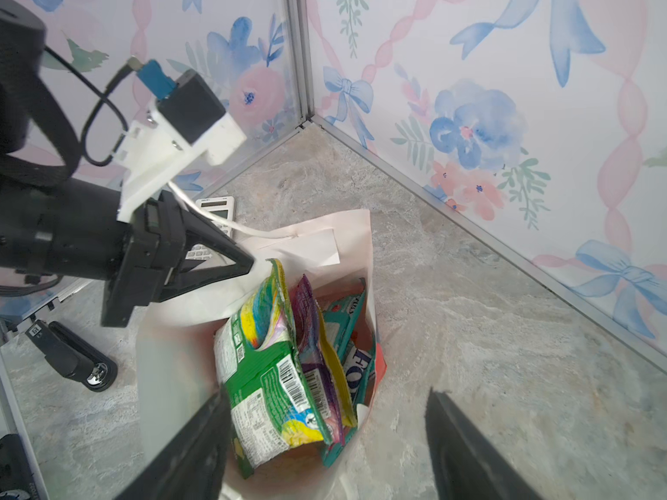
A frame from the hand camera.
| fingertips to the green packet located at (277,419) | Left by 1.4 in, then down by 4.6 in, then forward by 2.9 in |
